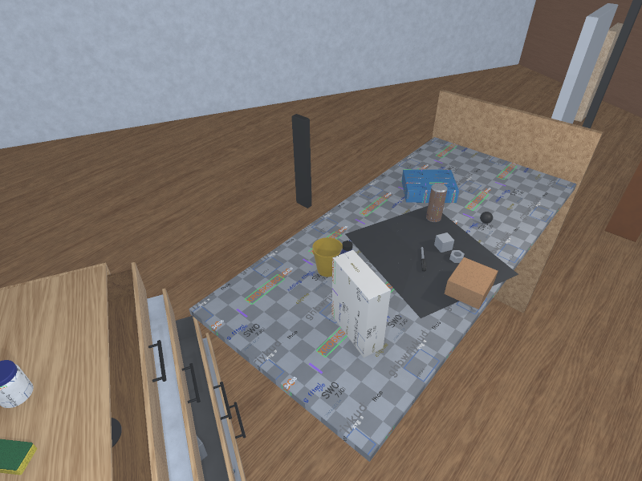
The depth of pixel 473,369 exceeds that of pixel 69,394 by 3ft.
The range from the camera to the box at 359,302 is 3ft.
The z-distance from the camera to the block at 444,242 is 5ft.
A straight line from the can at 436,202 to pixel 641,402 would be 4ft long.
Looking through the camera, the can at 436,202 is about 5ft away.
The camera sees pixel 342,301 at a depth of 4ft.
Depth comparison of pixel 641,402 and pixel 289,208: the farther is pixel 289,208.
Between pixel 437,465 and pixel 419,155, the object deeper in the scene is pixel 419,155.
